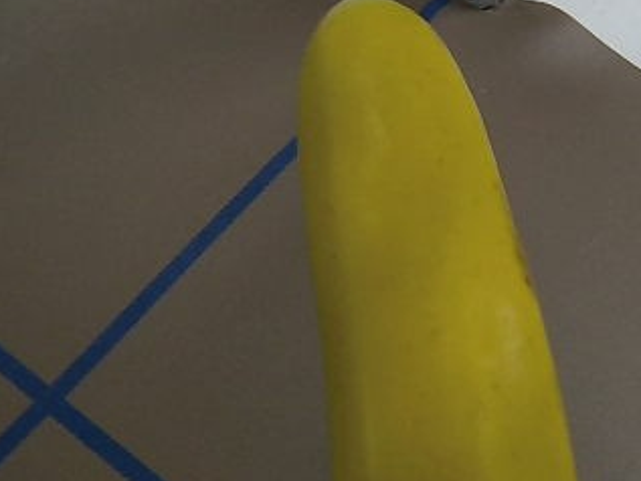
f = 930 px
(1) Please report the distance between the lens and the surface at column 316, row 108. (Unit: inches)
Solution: Depth: 7.0 in.
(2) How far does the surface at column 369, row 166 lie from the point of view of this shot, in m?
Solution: Looks like 0.160 m.
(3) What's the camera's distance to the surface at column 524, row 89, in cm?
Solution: Estimated at 60.0 cm.
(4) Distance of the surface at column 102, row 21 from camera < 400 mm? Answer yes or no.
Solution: no
